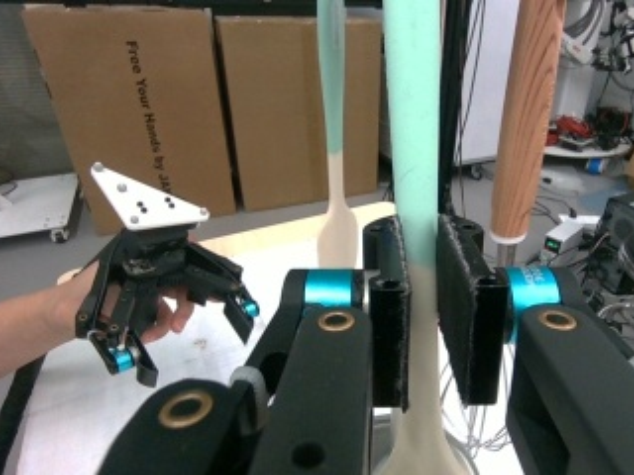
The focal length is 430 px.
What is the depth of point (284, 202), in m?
2.285
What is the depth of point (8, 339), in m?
0.384
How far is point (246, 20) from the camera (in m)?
1.822
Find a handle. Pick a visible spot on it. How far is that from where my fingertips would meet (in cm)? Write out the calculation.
Where the fingertips would meet: pixel (408, 262), depth ≈ 11.2 cm
Handle: pixel (535, 48), depth ≈ 16.1 cm
Forward = object depth − fingertip depth = 16.1 − 11.2 = 4.9 cm
Right of the fingertips ≈ 5.2 cm
Down from the fingertips ≈ -7.8 cm
Total distance = √(forward² + right² + down²) = √(4.9² + 5.2² + (-7.8)²) = 10.6 cm
